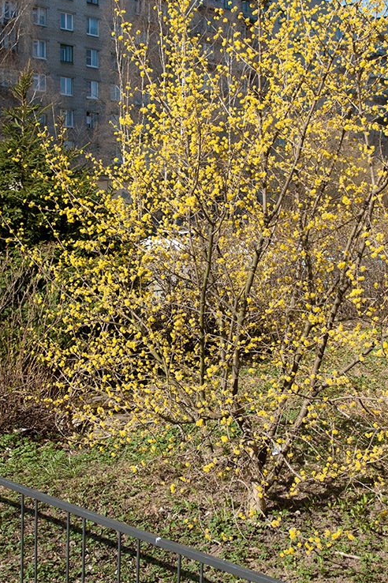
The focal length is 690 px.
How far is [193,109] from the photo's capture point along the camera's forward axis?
4.37 m

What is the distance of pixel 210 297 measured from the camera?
4982 millimetres

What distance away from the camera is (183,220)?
16.9ft

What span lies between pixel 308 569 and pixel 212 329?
2066 mm

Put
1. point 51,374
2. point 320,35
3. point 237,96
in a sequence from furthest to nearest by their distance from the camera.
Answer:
point 51,374 → point 237,96 → point 320,35

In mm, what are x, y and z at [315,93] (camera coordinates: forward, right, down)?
(4008, 721, -1177)

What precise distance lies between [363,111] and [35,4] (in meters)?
31.0

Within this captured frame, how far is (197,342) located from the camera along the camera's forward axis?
17.3ft

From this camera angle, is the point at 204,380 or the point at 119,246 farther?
the point at 119,246

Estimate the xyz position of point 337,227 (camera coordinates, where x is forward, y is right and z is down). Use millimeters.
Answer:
(4444, 934, -419)

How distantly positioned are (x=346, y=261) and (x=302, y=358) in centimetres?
77

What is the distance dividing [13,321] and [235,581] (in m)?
3.58

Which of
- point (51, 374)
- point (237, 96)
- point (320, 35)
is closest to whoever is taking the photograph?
point (320, 35)

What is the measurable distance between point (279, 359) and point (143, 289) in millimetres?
1424

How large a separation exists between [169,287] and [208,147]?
115 centimetres

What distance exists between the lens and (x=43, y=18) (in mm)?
31446

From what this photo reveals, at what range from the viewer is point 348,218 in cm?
444

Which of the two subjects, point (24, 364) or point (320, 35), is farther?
point (24, 364)

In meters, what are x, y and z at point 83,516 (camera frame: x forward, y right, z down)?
(2.89, -0.44, 0.90)

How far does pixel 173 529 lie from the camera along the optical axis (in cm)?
435

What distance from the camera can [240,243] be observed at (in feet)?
15.9

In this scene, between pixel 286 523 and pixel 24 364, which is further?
pixel 24 364

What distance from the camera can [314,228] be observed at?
446 centimetres
